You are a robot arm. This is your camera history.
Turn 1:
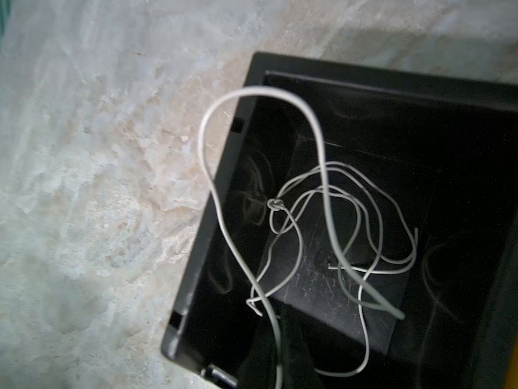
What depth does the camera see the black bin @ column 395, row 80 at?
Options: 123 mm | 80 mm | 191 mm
80 mm

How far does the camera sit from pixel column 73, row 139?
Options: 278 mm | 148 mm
278 mm

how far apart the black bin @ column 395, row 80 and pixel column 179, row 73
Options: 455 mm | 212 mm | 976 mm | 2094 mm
212 mm

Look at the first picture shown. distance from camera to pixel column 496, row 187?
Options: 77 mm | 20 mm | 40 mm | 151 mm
77 mm

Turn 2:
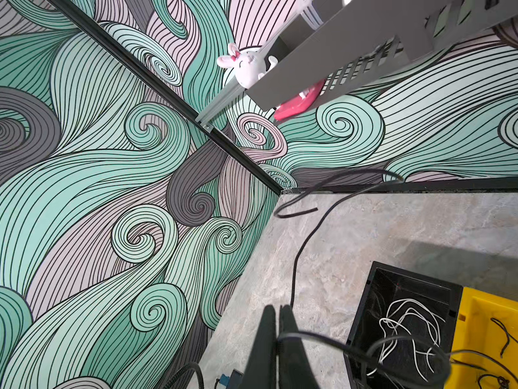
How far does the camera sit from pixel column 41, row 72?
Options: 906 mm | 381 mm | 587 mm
587 mm

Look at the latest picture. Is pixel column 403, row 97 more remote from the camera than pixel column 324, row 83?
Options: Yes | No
Yes

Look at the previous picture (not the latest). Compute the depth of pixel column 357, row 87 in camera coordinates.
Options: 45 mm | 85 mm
85 mm

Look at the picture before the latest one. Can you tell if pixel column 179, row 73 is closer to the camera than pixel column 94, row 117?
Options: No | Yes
Yes

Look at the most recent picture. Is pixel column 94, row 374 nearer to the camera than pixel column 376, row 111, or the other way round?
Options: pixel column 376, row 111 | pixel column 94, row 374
pixel column 376, row 111

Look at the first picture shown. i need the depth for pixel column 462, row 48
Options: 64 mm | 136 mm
136 mm

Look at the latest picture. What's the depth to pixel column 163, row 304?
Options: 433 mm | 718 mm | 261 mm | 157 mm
718 mm

